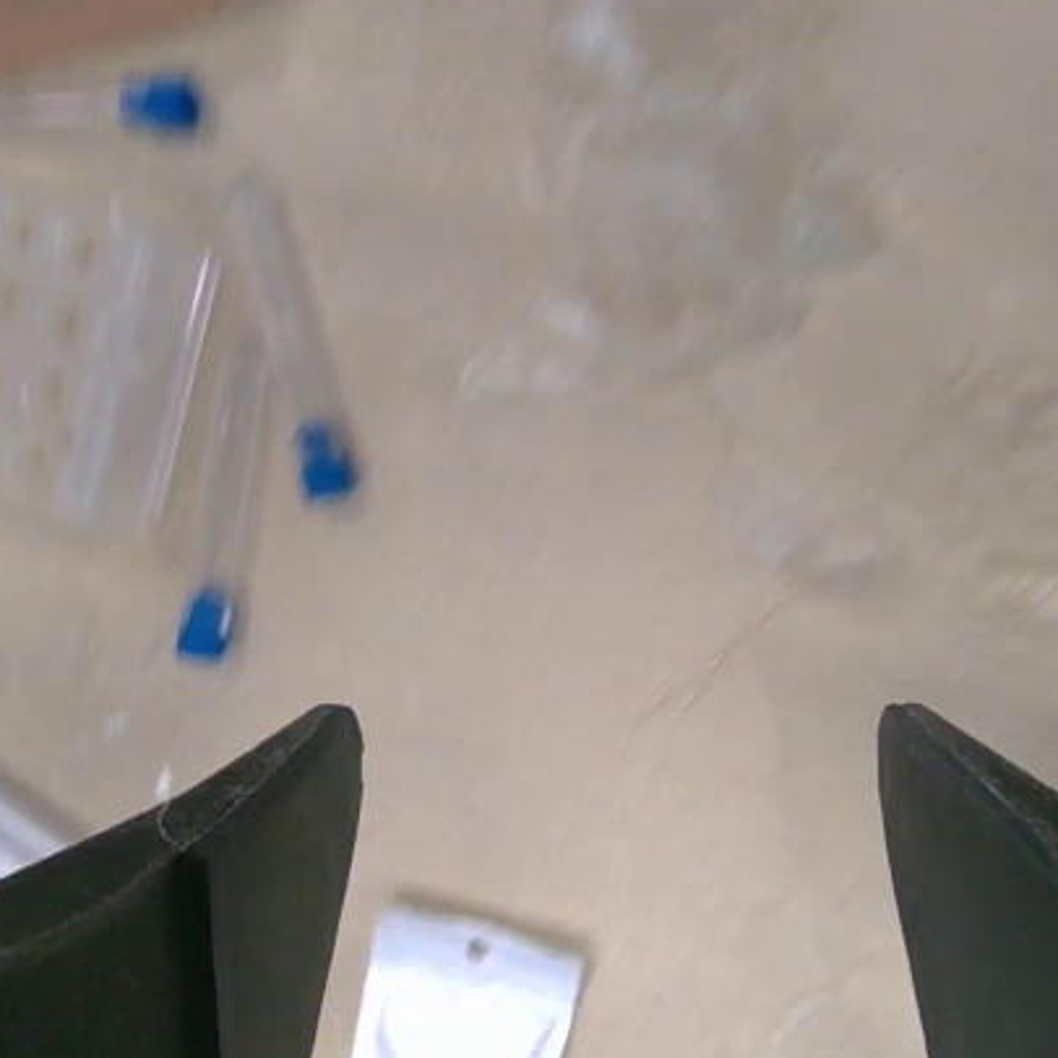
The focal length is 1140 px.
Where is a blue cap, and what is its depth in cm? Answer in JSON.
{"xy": [160, 97], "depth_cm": 29.0}
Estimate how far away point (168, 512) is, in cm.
31.3
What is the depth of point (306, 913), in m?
0.124
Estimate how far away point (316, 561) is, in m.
0.309
